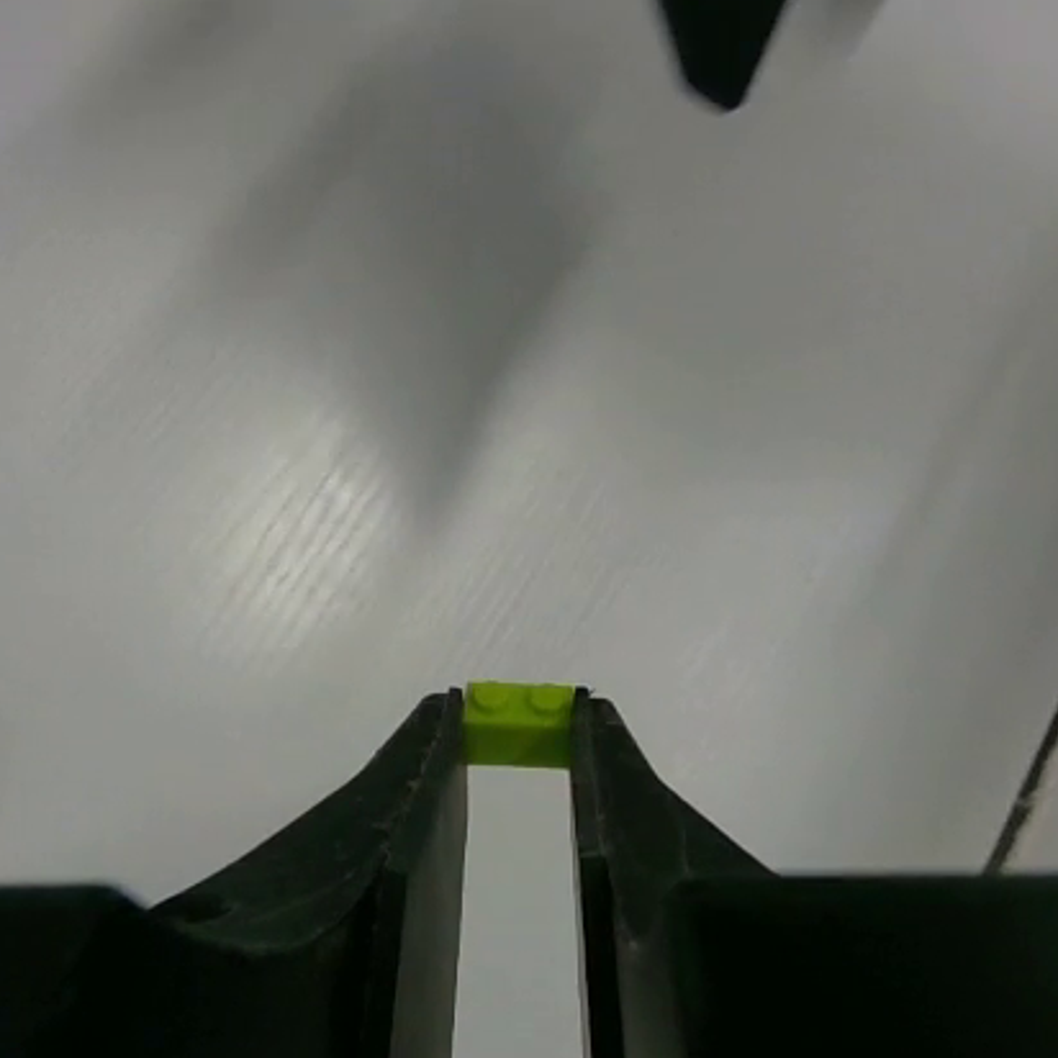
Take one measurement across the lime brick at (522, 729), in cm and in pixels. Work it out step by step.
Real span ≈ 1.2 cm
Opposite edges: (521, 765), (524, 683)
Span in pixels = √((524 − 521)² + (765 − 683)²) = 82 px
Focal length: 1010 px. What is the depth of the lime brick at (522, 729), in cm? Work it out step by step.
Depth = focal length × real span / span in pixels = 1010 × 1.2 / 82 = 14.8 cm
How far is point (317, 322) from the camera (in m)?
0.343
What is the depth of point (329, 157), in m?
0.352
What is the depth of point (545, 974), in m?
0.340
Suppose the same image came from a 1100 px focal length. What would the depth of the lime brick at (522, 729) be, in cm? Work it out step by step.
Depth = focal length × real span / span in pixels = 1100 × 1.2 / 82 = 16.1 cm
